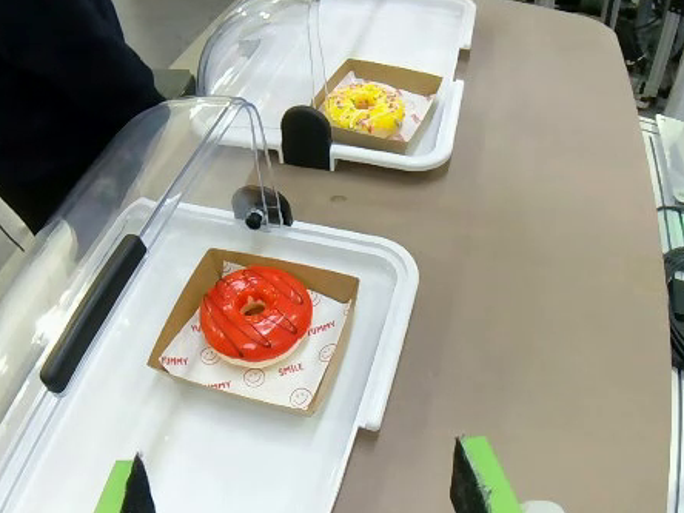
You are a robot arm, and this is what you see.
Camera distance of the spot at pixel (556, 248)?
approximately 54 cm

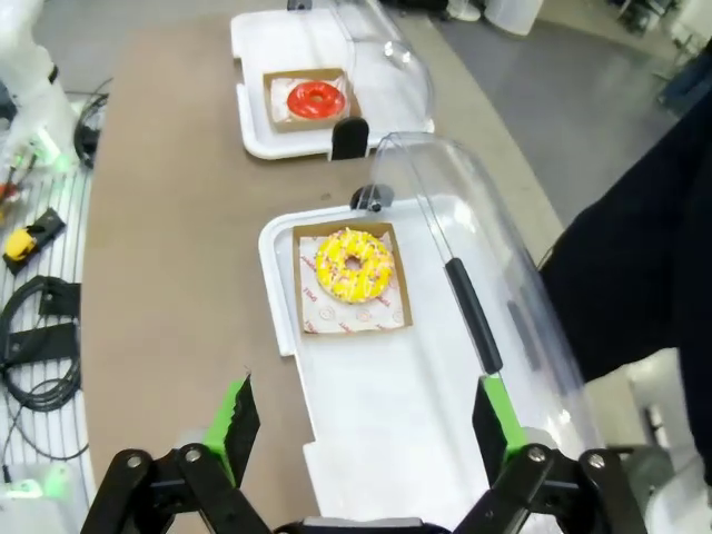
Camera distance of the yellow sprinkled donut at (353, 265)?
approximately 50 cm

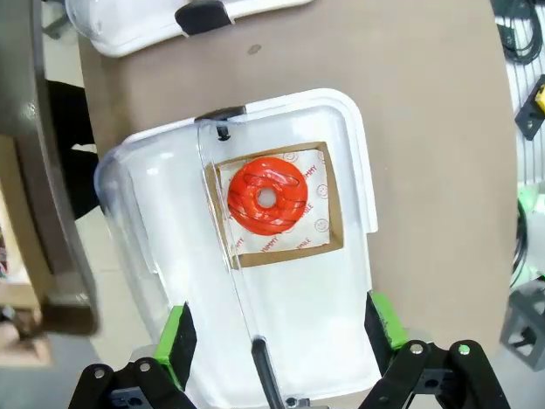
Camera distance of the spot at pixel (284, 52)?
approximately 35 cm

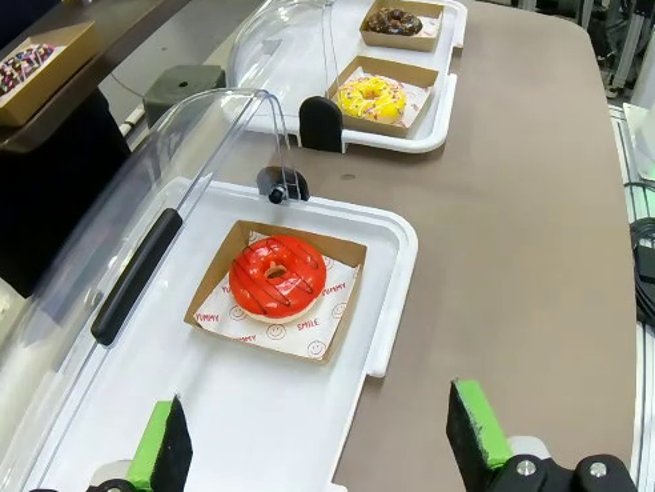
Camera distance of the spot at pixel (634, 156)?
approximately 79 cm

